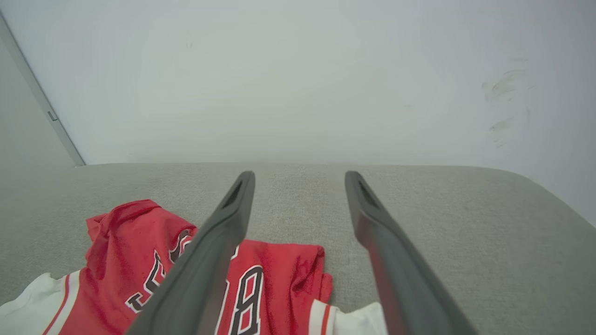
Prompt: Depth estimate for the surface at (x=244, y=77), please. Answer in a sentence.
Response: The surface at (x=244, y=77) has a depth from the camera of 584 mm.

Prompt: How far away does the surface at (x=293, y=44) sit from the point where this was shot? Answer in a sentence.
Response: In this image, the depth of the surface at (x=293, y=44) is roughly 526 mm.

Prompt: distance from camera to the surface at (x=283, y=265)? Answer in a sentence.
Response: In camera coordinates, the surface at (x=283, y=265) has a depth of 216 mm.

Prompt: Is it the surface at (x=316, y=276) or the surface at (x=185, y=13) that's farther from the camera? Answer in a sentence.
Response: Comparing the surface at (x=185, y=13) and the surface at (x=316, y=276), the more distant object is the surface at (x=185, y=13).

